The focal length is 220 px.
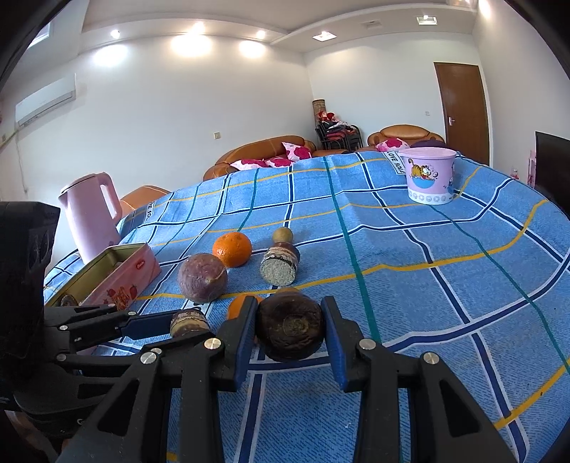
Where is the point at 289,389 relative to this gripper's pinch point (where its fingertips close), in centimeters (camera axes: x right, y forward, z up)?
(0.0, -1.9, -5.0)

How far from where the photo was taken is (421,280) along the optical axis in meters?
0.162

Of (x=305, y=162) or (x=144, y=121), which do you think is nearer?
(x=305, y=162)

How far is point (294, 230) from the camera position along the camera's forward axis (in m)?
0.299

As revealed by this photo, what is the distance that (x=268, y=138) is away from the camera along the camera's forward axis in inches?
123.86

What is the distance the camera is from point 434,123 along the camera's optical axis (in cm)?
270.1

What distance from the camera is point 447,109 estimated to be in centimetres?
241.4

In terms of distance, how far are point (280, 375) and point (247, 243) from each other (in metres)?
0.157

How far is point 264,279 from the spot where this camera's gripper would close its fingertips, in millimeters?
78

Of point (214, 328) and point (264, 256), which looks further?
point (264, 256)

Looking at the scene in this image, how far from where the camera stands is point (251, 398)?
109 mm

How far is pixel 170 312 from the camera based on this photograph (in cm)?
14.9

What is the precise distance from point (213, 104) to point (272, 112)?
109.6 cm

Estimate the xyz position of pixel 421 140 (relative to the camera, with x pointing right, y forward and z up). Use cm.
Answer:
(213.3, 269.6, 167.1)

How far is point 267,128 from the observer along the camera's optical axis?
3101 mm

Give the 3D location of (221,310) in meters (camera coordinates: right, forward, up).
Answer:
(-0.060, 0.188, -0.060)

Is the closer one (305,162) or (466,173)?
(466,173)

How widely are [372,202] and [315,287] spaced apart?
209 mm

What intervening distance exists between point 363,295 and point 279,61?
4.402 m

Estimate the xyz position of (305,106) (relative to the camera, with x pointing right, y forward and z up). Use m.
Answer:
(0.359, 3.665, 2.725)

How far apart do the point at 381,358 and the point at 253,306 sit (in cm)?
6.6

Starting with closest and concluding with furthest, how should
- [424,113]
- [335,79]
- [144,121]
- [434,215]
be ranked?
1. [434,215]
2. [144,121]
3. [424,113]
4. [335,79]

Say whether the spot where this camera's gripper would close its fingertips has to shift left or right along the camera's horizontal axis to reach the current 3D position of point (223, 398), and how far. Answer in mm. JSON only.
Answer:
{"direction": "left", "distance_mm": 42}

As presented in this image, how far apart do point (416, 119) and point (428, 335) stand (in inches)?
164.27

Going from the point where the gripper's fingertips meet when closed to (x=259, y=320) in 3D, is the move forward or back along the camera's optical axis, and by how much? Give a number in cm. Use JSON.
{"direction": "back", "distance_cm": 2.4}

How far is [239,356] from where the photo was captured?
0.239 ft

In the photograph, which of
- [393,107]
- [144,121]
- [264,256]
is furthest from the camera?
[393,107]
